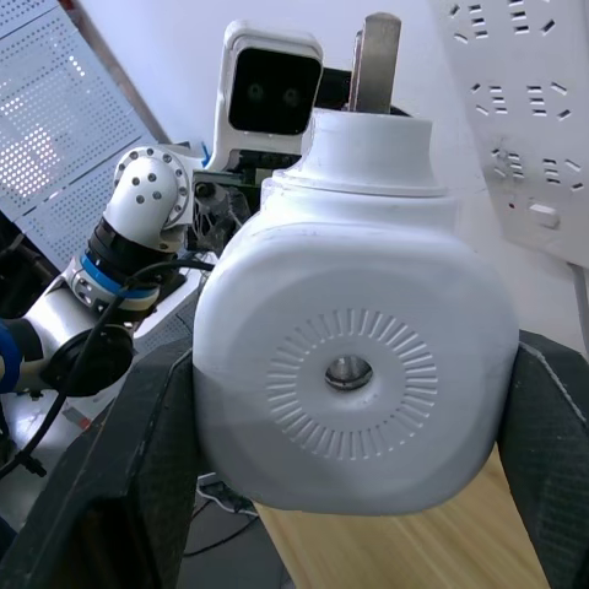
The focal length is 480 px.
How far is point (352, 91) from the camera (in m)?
0.093
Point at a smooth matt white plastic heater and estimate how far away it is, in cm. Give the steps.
Location: (355, 340)
Edges: (342, 512), (373, 114)
Apparent size = √((373 − 342)² + (512 − 114)²) = 399 px
True size ≈ 7.1 cm
Distance from the camera = focal length × true size ÷ apparent size = 480 × 7.1 ÷ 399 = 8.5 cm
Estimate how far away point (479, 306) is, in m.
0.079
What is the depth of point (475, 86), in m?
0.298
